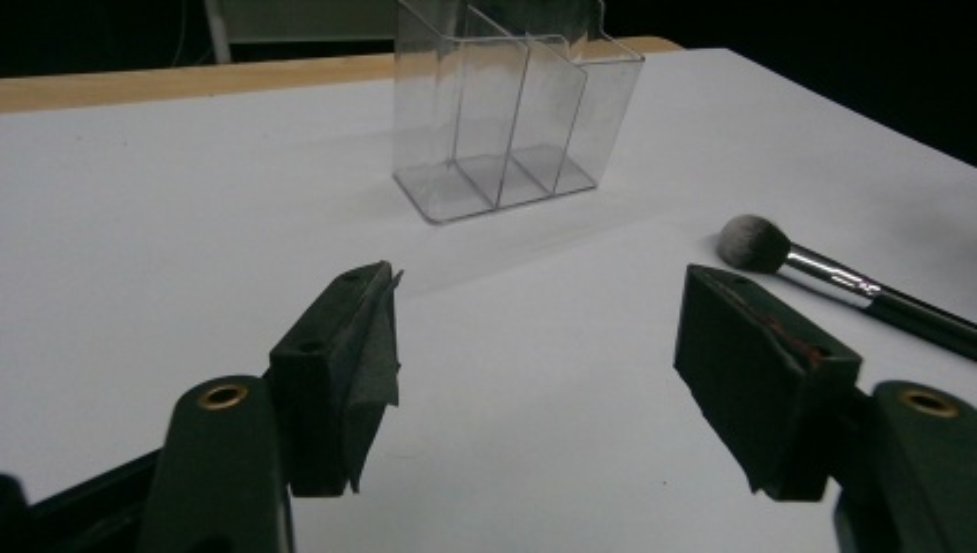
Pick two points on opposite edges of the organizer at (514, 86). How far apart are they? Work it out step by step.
True span ≈ 13.4 cm
Opposite edges: (395, 111), (625, 111)
Span in pixels = 625 − 395 = 230 px
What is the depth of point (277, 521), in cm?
4.9
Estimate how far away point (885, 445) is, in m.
0.060
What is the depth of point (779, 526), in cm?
18.5
